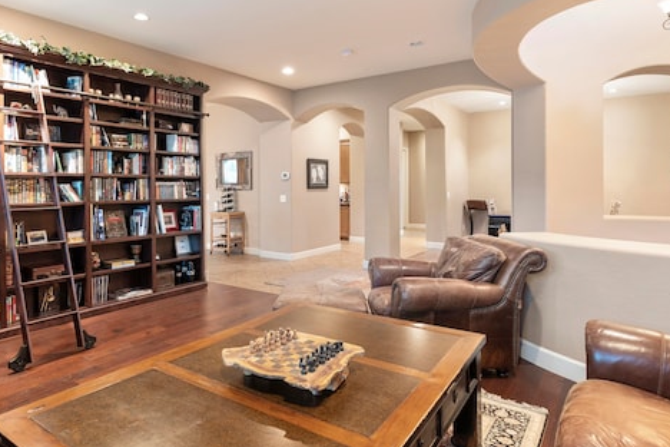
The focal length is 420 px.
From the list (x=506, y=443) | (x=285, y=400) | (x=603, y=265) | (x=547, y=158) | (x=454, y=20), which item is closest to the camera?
(x=285, y=400)

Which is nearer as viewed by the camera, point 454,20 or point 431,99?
point 454,20

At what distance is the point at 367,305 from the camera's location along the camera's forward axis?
3.07 meters

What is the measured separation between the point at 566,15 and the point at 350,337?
4.31 metres

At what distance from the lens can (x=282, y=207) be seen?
726 centimetres

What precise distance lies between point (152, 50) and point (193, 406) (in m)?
4.52

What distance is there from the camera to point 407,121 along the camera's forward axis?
9.27 m

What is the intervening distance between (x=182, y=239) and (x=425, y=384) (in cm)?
424

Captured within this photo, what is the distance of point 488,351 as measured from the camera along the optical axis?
2.91m

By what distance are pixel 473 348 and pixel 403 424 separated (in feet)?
2.56

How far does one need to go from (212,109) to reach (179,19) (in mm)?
4531

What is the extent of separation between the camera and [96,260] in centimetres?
416

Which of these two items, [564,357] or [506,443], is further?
[564,357]

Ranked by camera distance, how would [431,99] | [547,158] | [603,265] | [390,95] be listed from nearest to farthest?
[603,265] < [547,158] < [390,95] < [431,99]

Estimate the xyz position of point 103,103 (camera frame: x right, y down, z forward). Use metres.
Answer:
(-2.43, -1.25, 4.05)

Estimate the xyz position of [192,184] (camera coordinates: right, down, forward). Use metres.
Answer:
(-1.83, -0.51, 5.12)

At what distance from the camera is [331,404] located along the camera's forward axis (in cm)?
140

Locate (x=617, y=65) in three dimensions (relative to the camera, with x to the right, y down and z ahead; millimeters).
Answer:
(3157, -1802, 4968)

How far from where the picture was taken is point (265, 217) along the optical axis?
751 centimetres

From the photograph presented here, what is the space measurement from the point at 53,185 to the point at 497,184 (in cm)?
874

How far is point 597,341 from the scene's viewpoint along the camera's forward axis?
1.95 metres

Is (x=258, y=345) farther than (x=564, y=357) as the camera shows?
No

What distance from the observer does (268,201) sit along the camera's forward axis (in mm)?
7445
